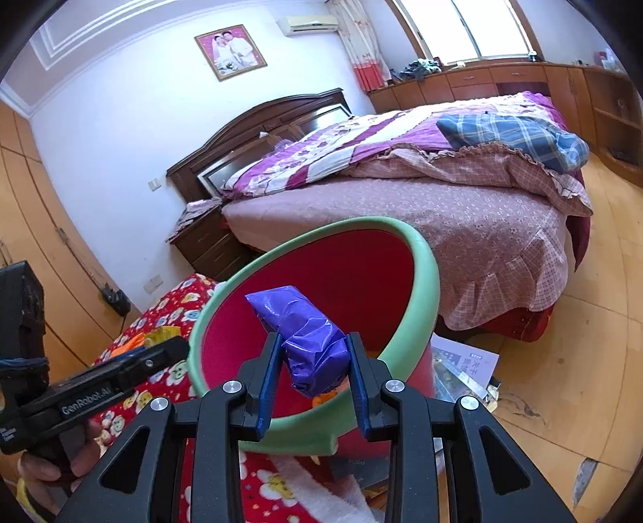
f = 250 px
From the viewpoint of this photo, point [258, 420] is 0.066 m away.
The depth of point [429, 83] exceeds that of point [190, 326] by 1.596 m.
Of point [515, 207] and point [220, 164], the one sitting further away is point [220, 164].
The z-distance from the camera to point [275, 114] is 2.012 m.
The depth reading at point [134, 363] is 0.116 m.
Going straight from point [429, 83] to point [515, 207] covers 2.689 m.
